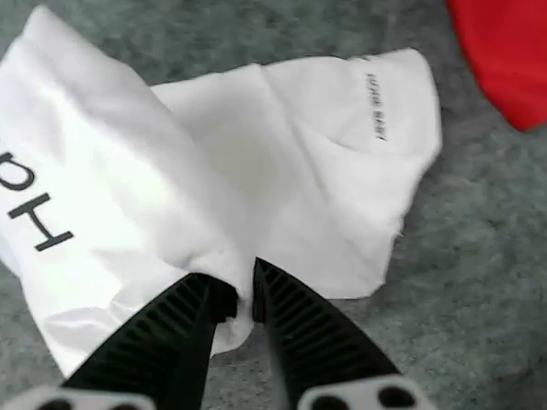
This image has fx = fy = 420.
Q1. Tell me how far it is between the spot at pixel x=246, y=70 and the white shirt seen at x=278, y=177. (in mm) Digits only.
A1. 53

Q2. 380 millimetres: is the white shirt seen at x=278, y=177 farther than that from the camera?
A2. No.

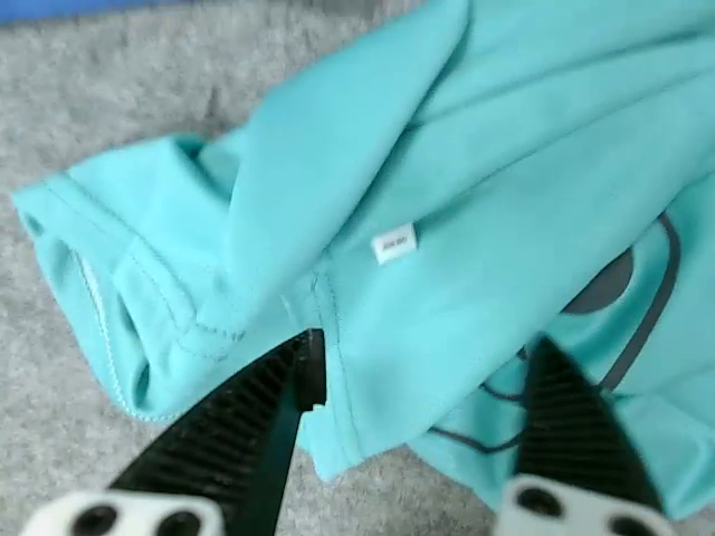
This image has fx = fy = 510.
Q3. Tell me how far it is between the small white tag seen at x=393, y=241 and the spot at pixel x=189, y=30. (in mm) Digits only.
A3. 99

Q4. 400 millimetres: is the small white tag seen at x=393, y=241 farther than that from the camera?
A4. No.

